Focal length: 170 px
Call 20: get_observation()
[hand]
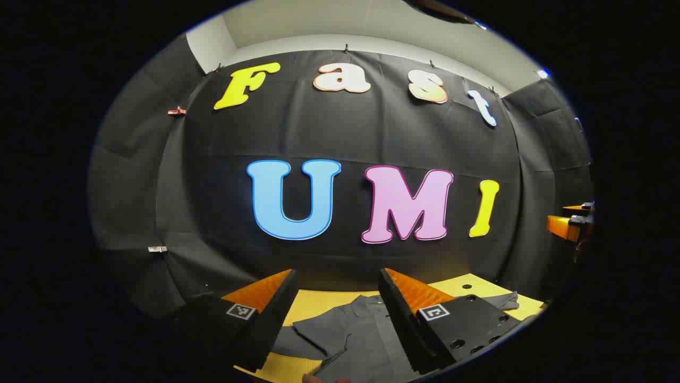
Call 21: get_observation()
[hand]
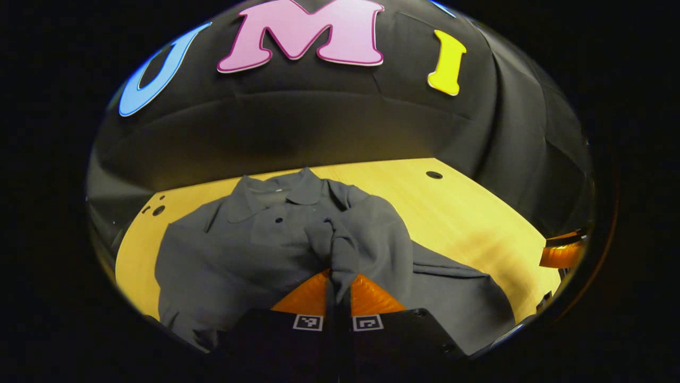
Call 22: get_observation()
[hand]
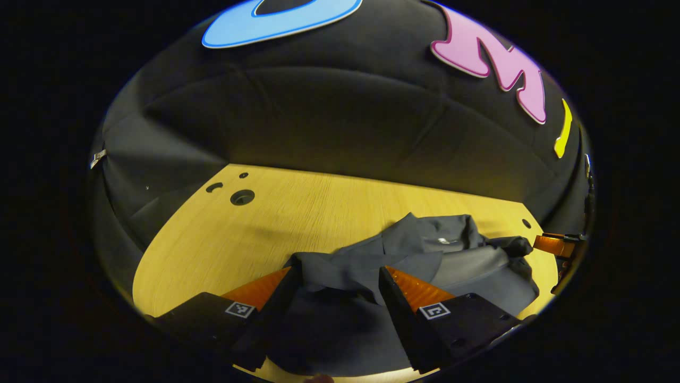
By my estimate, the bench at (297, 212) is 29.2 centimeters from the camera.
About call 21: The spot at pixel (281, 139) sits 37.0 centimeters from the camera.
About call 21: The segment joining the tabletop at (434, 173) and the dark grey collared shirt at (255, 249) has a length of 51.3 centimeters.
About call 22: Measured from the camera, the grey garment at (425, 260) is 21.1 centimeters away.
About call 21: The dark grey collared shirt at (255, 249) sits 21.5 centimeters from the camera.
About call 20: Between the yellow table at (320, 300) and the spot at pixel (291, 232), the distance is 36.6 centimeters.
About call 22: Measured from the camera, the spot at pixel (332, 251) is 23.5 centimeters away.
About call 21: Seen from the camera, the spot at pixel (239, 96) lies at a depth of 25.2 centimeters.
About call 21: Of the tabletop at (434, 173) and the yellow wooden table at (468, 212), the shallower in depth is the yellow wooden table.
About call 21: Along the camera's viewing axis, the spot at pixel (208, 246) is 20.2 centimeters out.
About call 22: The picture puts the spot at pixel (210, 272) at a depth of 16.9 centimeters.
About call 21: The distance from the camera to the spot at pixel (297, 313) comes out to 7.2 centimeters.
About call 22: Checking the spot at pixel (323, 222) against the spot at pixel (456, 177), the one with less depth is the spot at pixel (323, 222).
